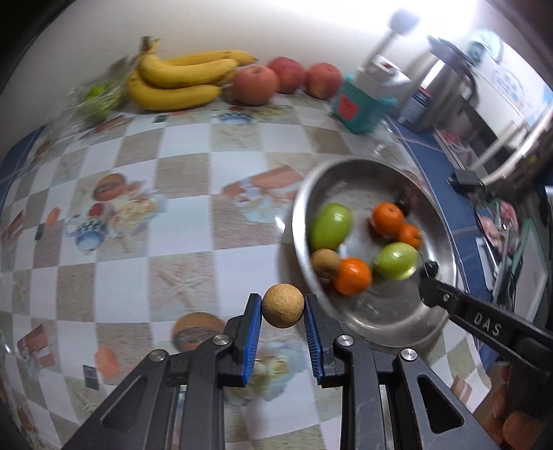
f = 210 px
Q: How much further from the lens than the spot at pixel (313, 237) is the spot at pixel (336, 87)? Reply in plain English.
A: The camera's distance to the spot at pixel (336, 87) is greater than its distance to the spot at pixel (313, 237) by 11.6 cm.
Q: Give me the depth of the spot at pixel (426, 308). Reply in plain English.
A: Measured from the camera, the spot at pixel (426, 308) is 21.0 cm away.
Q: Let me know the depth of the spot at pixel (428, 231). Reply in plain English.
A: Seen from the camera, the spot at pixel (428, 231) lies at a depth of 25.2 cm.
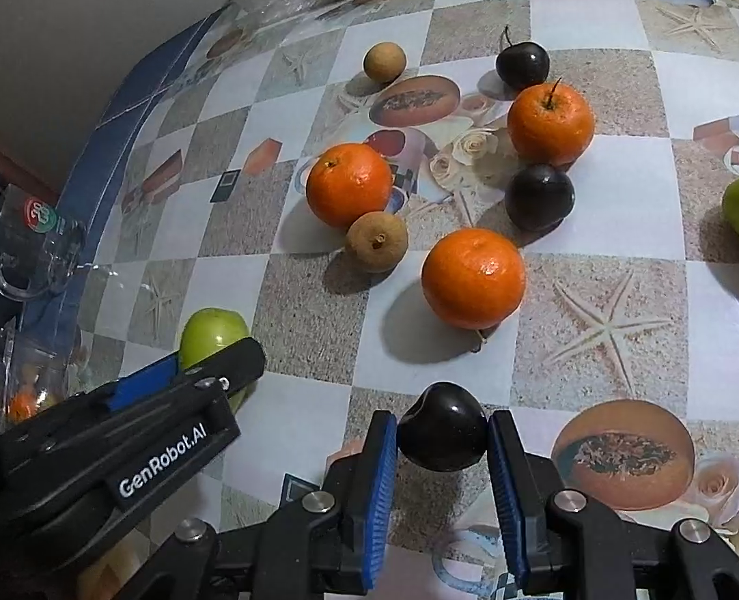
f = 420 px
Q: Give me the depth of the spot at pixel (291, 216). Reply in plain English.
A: Measured from the camera, the spot at pixel (291, 216) is 22.6 cm away.
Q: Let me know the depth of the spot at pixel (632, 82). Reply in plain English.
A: Seen from the camera, the spot at pixel (632, 82) lies at a depth of 15.6 cm.
